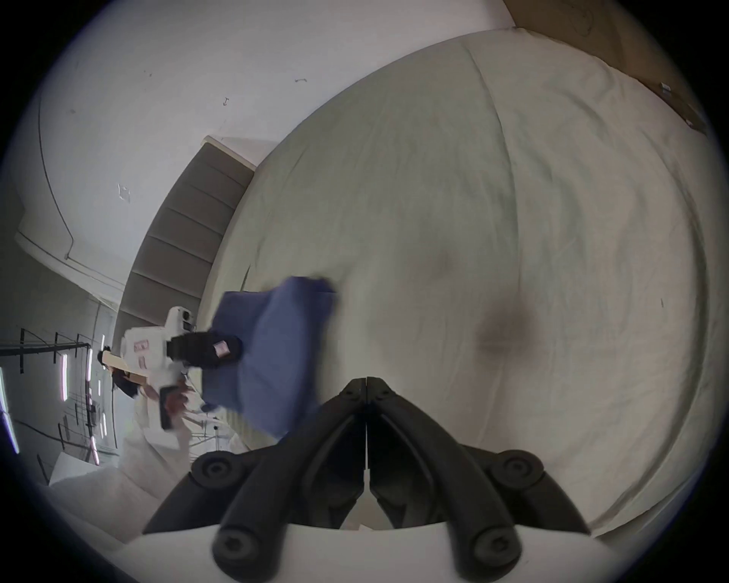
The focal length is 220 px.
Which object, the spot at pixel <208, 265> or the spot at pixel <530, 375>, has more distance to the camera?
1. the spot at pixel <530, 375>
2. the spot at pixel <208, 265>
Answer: 2
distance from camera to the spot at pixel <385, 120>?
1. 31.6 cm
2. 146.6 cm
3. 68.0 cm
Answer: 1
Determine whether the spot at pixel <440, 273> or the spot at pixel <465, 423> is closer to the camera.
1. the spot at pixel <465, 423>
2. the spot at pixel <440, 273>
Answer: 1
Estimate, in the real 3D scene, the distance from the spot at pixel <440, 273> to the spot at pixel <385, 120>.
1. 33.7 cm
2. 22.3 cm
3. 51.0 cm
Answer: 1
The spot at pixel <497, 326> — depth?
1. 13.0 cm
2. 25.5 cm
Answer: 1
